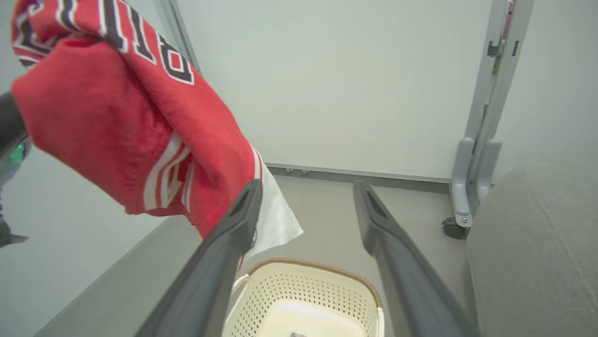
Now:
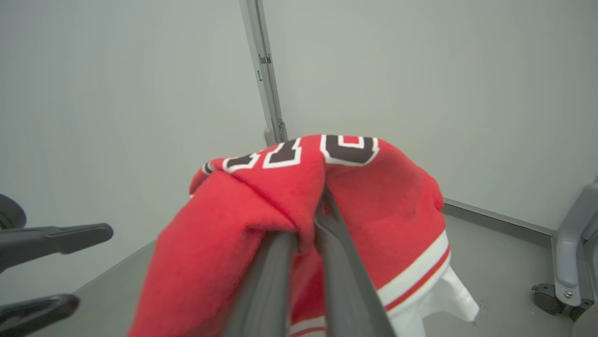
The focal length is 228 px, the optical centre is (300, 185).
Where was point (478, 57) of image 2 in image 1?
[364, 58]
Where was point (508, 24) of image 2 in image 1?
[379, 31]
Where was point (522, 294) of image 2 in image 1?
[434, 229]
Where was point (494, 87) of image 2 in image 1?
[381, 79]
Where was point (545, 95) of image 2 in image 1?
[415, 79]
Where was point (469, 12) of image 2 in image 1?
[351, 25]
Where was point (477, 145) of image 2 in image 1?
[379, 125]
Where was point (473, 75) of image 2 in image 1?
[364, 72]
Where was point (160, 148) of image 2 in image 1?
hidden
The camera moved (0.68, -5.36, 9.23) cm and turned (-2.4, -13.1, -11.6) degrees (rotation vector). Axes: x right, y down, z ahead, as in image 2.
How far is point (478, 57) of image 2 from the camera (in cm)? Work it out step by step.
Same point in image 1: (364, 58)
Lens distortion: too large to triangulate
Estimated depth: about 50.7 cm
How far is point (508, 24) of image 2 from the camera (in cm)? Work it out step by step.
Same point in image 1: (379, 31)
Lens distortion: too large to triangulate
Estimated depth: about 44.7 cm
